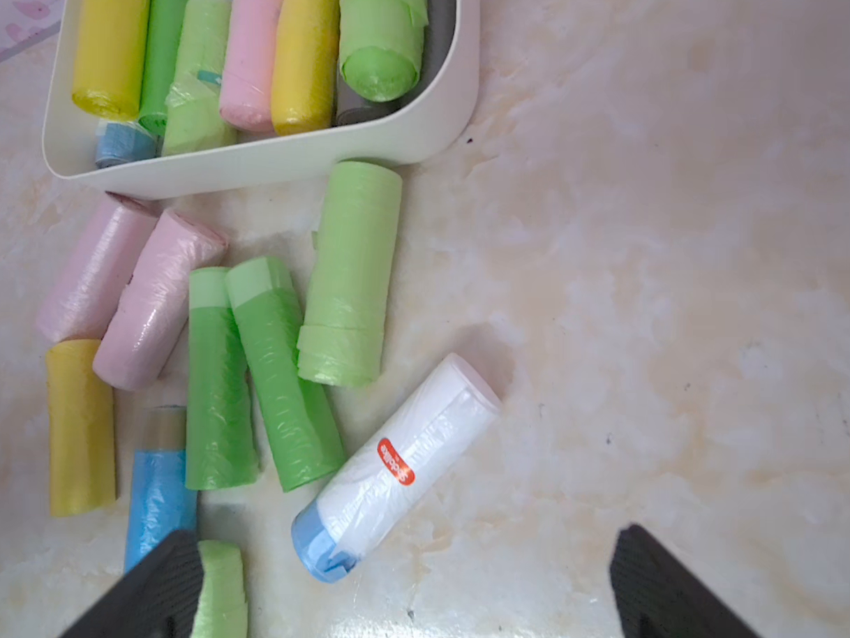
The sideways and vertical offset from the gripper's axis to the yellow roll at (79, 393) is 10 in to the left and 6 in down.
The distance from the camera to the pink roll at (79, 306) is 16 in.
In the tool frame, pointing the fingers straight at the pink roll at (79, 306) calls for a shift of 11 in to the left and 4 in down.
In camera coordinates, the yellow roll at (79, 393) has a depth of 15 in.
